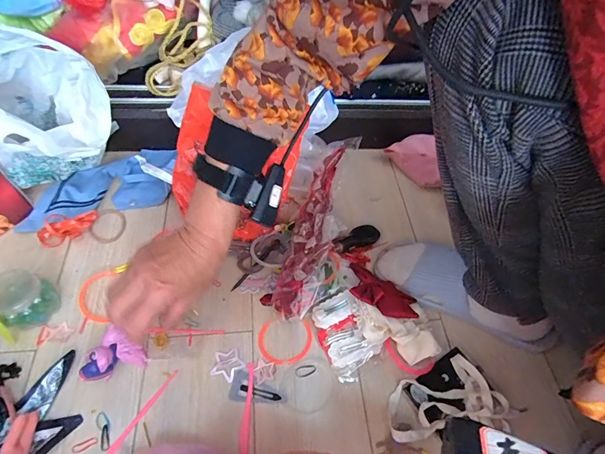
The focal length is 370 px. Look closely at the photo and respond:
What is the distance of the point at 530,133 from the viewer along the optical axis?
0.768 feet

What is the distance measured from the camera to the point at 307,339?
47.5 centimetres

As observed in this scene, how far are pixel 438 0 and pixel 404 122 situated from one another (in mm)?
432

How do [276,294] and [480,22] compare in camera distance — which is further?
[276,294]

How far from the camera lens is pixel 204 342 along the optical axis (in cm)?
46.5

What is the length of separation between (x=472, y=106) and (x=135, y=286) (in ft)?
1.077

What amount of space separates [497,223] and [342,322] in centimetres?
23.0

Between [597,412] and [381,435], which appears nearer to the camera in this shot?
[597,412]

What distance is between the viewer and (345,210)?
1.974 ft

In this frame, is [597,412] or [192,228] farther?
[192,228]

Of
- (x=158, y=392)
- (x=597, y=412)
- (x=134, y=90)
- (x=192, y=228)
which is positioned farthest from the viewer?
(x=134, y=90)

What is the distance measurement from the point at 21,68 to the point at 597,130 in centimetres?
58.0

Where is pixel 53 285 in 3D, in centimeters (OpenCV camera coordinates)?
(-32.8, 7.8, 48.3)

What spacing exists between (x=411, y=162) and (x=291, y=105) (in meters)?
0.365

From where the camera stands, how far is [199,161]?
37.7cm

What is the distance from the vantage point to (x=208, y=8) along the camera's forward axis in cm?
62.5

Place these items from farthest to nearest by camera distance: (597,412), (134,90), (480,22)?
1. (134,90)
2. (480,22)
3. (597,412)

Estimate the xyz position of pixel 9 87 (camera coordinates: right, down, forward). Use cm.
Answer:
(-37.6, -17.9, 47.2)

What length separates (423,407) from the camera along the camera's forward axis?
1.415ft

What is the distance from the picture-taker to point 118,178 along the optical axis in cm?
59.4

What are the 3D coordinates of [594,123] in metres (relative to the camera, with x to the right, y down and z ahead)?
(0.155, -0.055, 0.194)

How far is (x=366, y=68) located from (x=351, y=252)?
28.6cm

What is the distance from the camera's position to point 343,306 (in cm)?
47.0
